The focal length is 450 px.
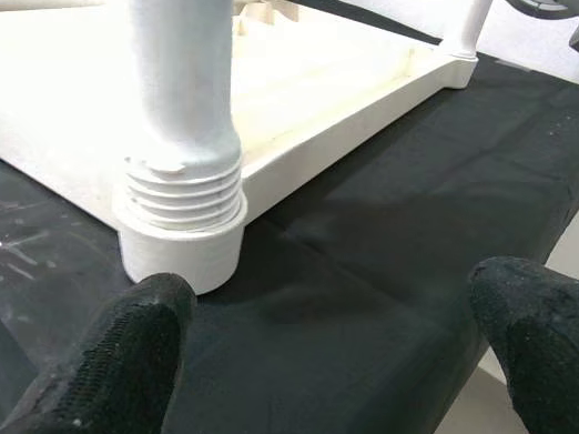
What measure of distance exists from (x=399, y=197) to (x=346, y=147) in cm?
5.6

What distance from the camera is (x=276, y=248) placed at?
257 mm

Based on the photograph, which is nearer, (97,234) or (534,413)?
(534,413)

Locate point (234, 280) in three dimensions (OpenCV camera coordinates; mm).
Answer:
(-28, 32, 231)

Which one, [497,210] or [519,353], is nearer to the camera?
[519,353]

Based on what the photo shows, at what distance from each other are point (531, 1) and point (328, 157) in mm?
153

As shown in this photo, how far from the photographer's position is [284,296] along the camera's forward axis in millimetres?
230

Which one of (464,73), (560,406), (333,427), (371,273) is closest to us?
(560,406)

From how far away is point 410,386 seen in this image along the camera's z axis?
207 mm

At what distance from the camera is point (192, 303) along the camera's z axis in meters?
0.098

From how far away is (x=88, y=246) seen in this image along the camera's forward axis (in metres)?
0.236

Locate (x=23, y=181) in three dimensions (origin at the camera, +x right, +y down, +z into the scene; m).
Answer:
(-0.158, -0.021, 0.271)

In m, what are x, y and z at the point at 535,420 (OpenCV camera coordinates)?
(0.042, 0.035, 0.073)

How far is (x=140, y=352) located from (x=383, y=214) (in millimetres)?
250

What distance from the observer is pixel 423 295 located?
0.251 m

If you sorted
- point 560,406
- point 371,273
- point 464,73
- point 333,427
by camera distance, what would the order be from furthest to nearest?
point 464,73
point 371,273
point 333,427
point 560,406

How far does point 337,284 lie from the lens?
0.245m

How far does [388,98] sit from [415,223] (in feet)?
0.418

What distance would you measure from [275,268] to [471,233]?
15.3 centimetres

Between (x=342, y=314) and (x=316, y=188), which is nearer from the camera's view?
(x=342, y=314)

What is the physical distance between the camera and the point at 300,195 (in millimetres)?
302

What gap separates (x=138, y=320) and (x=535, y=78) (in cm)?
73.8

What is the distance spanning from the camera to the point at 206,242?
7.71 inches
